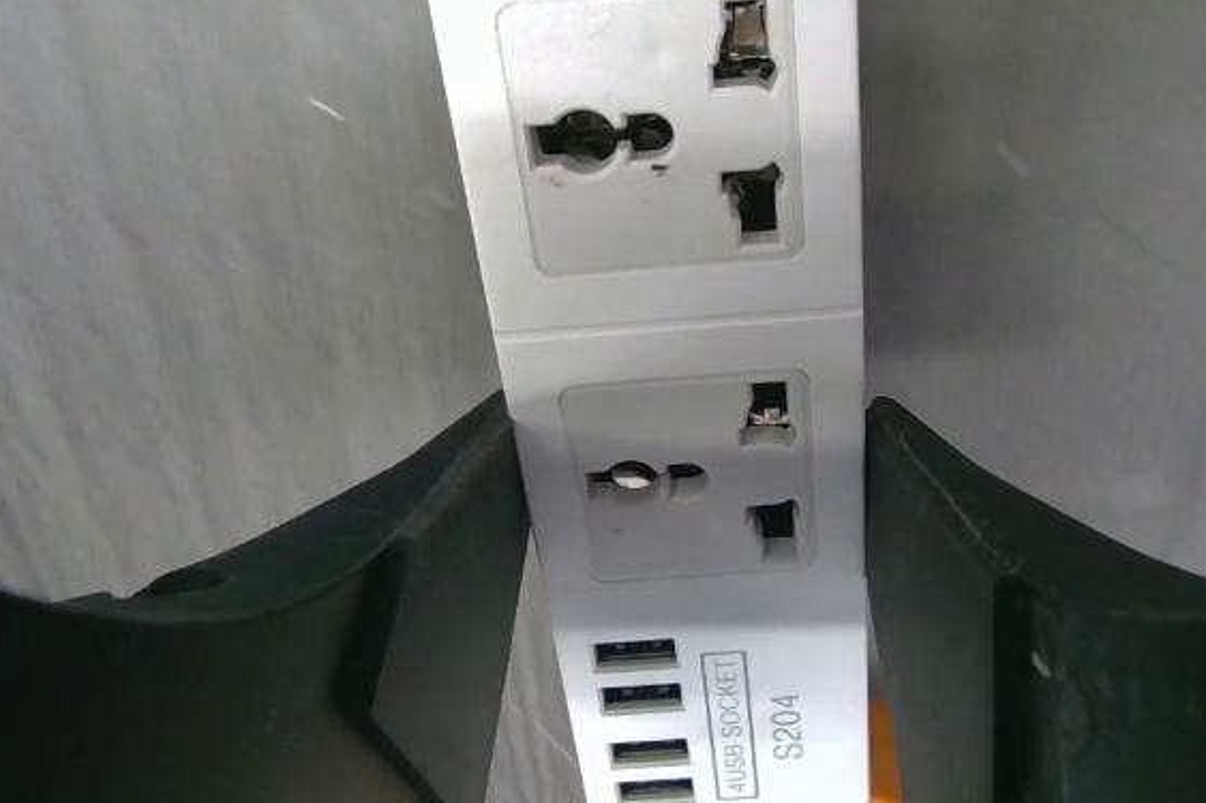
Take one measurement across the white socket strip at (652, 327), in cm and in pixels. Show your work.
True size ≈ 4.9 cm
Edge pixels: (495, 331), (862, 323)
Size in the image = sqrt((862 - 495)^2 + (331 - 323)^2) = 367 px
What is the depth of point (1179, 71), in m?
0.161
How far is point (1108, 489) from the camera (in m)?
0.202
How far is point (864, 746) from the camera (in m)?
0.154
